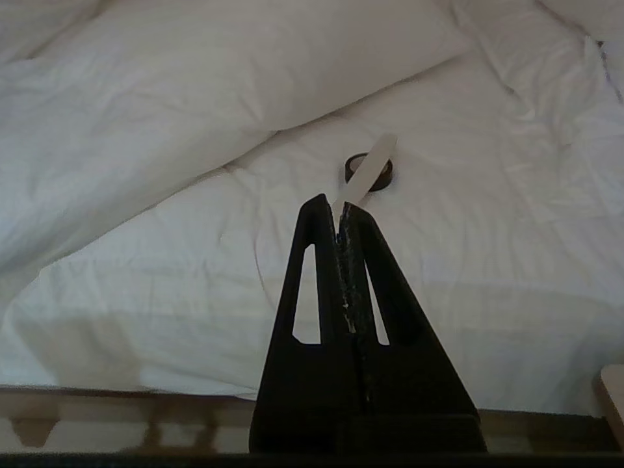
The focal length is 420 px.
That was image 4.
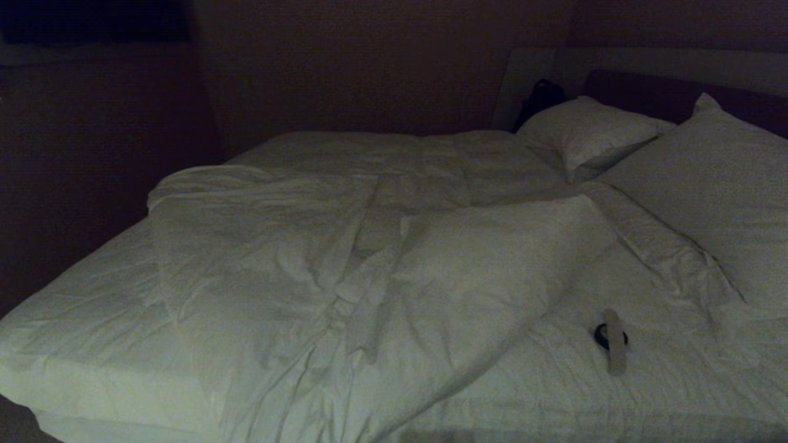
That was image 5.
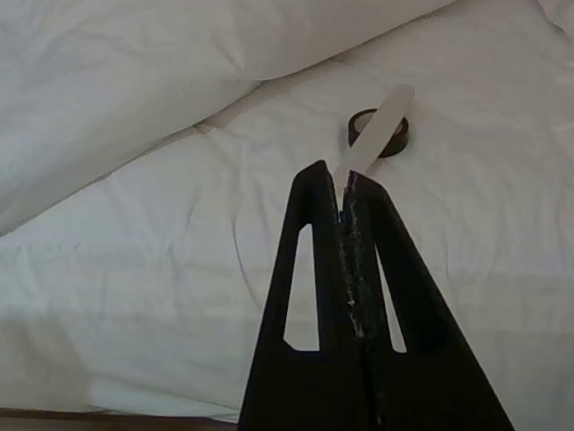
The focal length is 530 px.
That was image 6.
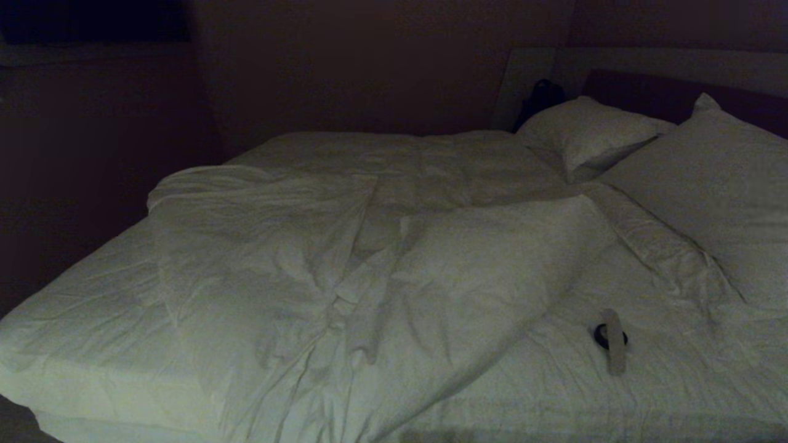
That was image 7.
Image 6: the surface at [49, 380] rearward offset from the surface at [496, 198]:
9 cm
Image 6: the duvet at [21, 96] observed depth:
45 cm
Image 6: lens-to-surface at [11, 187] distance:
43 cm
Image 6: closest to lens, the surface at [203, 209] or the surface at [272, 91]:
The surface at [203, 209]
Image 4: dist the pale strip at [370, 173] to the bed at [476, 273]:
15 cm
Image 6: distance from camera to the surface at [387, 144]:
46 cm
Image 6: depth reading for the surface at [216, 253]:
44 cm
